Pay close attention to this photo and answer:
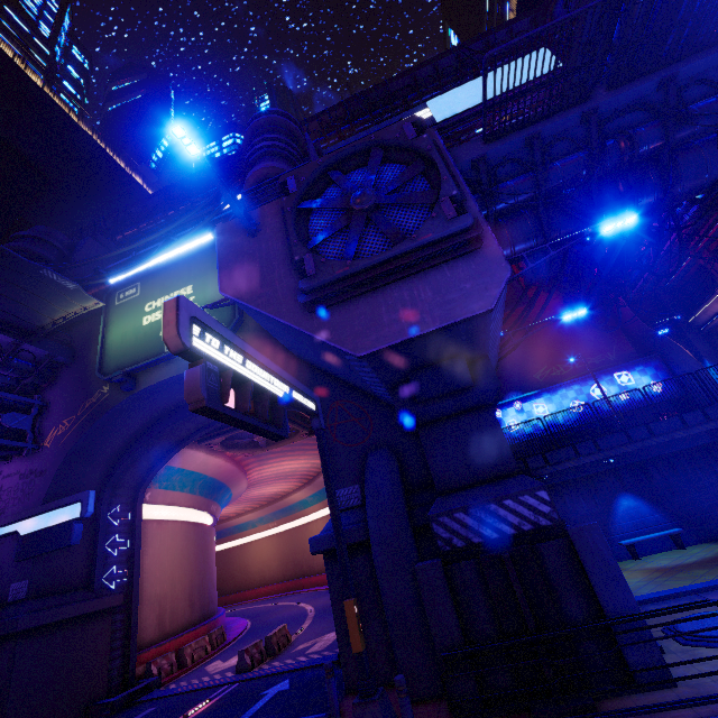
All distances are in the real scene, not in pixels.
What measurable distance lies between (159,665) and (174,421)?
11664 millimetres

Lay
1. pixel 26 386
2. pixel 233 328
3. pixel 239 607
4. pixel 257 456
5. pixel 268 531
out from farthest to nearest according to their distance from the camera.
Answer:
pixel 268 531 > pixel 239 607 > pixel 257 456 > pixel 26 386 > pixel 233 328

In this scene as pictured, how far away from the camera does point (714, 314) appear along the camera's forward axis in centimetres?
2766

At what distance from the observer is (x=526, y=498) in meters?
8.55

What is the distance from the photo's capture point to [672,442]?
1698cm

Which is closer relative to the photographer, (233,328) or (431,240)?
(431,240)

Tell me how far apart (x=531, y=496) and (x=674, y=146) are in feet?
37.1

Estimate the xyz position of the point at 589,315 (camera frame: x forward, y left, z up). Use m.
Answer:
(25.64, -16.47, 3.08)

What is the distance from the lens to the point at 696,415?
17219 millimetres

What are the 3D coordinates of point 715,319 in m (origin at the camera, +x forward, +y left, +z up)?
(27.70, -27.49, 3.07)

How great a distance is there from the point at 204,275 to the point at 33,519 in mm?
11640

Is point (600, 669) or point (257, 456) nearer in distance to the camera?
point (600, 669)

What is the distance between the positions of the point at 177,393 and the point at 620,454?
21879 mm

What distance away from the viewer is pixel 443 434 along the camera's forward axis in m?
9.90

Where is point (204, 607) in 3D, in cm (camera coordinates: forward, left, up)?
(2516, 1081, -1741)

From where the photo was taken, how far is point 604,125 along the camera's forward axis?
10.1 metres

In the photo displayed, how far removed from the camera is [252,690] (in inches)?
497

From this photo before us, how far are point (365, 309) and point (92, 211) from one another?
8482cm

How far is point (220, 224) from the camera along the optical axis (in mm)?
11492

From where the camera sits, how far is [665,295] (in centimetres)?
3134

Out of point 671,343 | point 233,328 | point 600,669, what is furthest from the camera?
point 671,343

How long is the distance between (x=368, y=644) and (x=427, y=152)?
13076 mm

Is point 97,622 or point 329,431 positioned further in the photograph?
point 97,622
